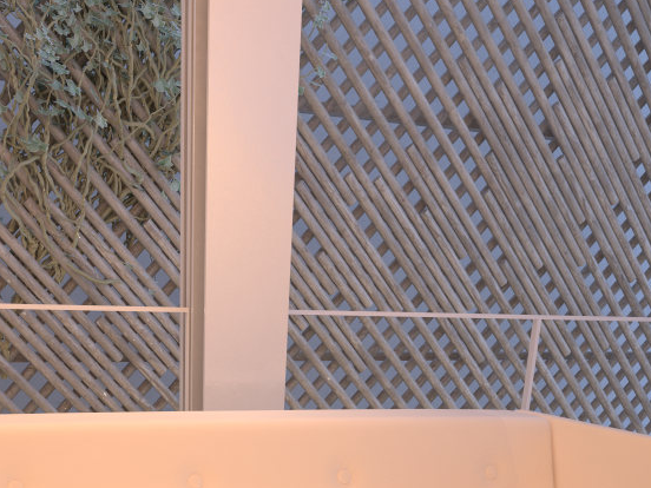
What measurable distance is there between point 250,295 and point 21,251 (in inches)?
62.1

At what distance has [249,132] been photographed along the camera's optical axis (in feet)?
5.81

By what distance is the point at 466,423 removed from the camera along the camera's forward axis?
1.51 metres

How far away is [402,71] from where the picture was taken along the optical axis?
3792mm

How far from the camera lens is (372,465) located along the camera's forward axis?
142 cm

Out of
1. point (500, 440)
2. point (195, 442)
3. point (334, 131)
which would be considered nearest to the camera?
point (195, 442)

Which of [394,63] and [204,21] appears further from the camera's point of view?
[394,63]

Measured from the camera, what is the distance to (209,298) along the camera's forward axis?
5.70 ft

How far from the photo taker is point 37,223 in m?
3.17

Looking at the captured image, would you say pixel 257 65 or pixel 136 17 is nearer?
pixel 257 65

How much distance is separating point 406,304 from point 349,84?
72cm

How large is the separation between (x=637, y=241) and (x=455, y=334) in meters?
0.95

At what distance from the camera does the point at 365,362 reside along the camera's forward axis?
3.74 m

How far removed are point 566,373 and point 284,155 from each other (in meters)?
2.69

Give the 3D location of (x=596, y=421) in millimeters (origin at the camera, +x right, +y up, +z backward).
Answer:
(1142, -697, -4276)

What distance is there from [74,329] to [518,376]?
6.04 feet

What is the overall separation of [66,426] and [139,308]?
1.72 feet

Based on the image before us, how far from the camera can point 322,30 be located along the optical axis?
3647 mm

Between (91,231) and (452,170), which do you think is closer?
(91,231)

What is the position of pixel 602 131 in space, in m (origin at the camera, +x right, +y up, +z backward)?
(1.01, 0.36, -4.22)

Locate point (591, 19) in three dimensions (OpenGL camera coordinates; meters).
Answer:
(0.92, 0.70, -4.18)

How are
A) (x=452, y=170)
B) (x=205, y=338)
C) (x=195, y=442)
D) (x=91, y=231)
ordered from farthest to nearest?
(x=452, y=170), (x=91, y=231), (x=205, y=338), (x=195, y=442)

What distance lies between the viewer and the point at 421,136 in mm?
3832
